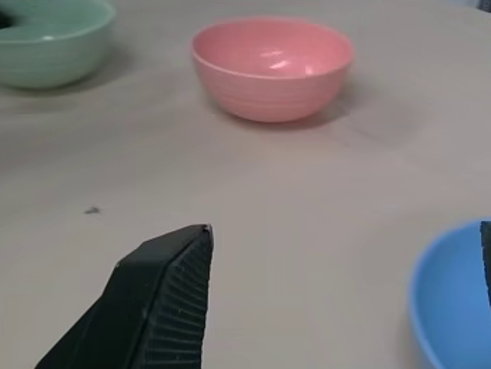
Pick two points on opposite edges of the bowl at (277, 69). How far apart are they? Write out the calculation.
True size ≈ 11.1 cm
Edge pixels: (197, 69), (348, 69)
Size in the image = 348 - 197 = 151 px
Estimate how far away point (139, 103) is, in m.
0.450
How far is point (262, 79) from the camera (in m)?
0.389
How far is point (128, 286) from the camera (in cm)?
7.3
